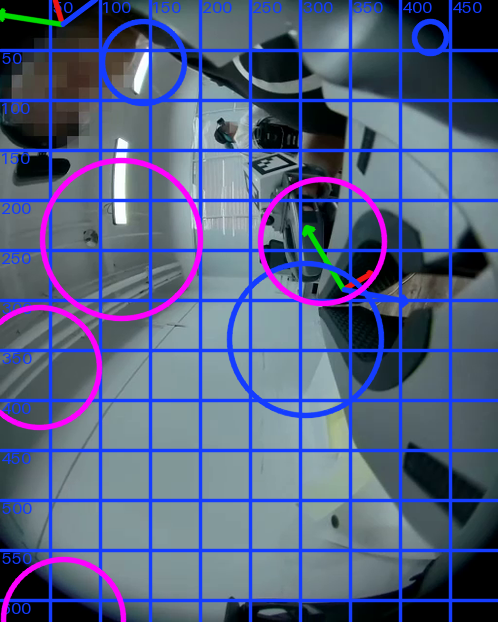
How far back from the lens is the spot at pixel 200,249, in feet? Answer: 8.6 ft.
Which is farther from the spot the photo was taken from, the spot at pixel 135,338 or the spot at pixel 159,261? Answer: The spot at pixel 159,261.
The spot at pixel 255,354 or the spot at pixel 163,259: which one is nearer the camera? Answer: The spot at pixel 255,354.
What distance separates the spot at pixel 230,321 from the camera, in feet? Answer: 6.1 ft.
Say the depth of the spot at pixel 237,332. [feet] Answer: 5.4 ft.
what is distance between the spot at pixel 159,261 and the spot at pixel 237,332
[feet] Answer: 7.9 ft.
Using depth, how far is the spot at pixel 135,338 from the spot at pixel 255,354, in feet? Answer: 4.6 ft.
